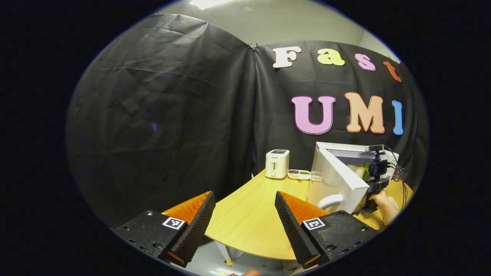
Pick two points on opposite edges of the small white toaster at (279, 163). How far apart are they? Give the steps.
Actual size: about 13.7 cm
Opposite edges: (265, 163), (289, 164)
Apparent size = sqrt((289 - 265)^2 + (164 - 163)^2) = 24 px
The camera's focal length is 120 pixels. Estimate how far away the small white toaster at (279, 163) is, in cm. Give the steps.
Depth = focal length * actual size / apparent size = 120 * 13.7 / 24 = 68.5 cm
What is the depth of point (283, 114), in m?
0.84
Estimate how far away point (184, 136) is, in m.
0.48
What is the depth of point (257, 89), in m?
0.93
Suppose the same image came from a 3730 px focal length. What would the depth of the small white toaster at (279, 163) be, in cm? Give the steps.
Depth = focal length * actual size / apparent size = 3730 * 13.7 / 24 = 2129.2 cm
